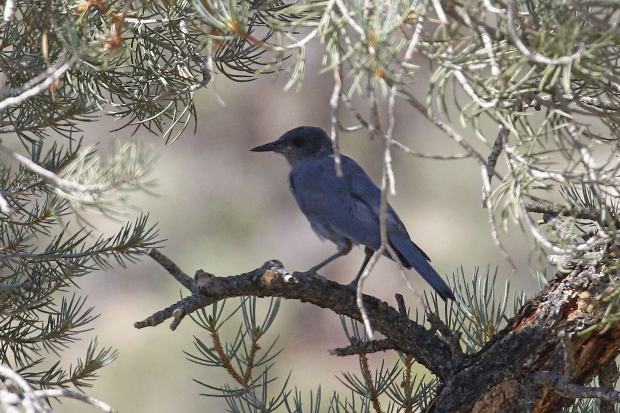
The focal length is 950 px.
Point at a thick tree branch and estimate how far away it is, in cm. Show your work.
Position in the image: (325, 299)
Edges: (136, 322), (449, 347)
Size in the image = √((449 - 136)² + (347 - 322)²) = 314 px
Physical size ≈ 28.3 cm
Distance = focal length · physical size / size in the image = 950 · 28.3 / 314 = 85.6 cm
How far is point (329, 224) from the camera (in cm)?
114.4
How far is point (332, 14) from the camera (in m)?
0.66
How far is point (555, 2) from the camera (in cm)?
65.9
